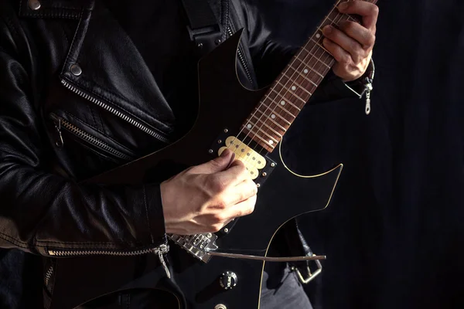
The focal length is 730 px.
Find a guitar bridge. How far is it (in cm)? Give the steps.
Location: (196, 244)
Endpoints: (168, 237), (216, 249)
Apparent span = √((216 - 168)² + (249 - 237)²) = 49 px
Physical span ≈ 7.6 cm
Distance = focal length · physical span / apparent span = 730 · 7.6 / 49 = 113.2 cm
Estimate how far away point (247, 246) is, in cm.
112.1
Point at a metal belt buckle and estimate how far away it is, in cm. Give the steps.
Location: (309, 273)
Endpoints: (299, 280), (322, 265)
Apparent span = √((322 - 299)² + (280 - 265)²) = 27 px
Physical span ≈ 4.6 cm
Distance = focal length · physical span / apparent span = 730 · 4.6 / 27 = 124.4 cm
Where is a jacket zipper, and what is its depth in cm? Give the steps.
Location: (115, 253)
Endpoints: (47, 250), (165, 253)
Apparent span = √((165 - 47)² + (253 - 250)²) = 118 px
Physical span ≈ 16.8 cm
Distance = focal length · physical span / apparent span = 730 · 16.8 / 118 = 103.9 cm
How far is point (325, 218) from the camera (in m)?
1.543
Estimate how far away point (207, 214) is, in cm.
102.8
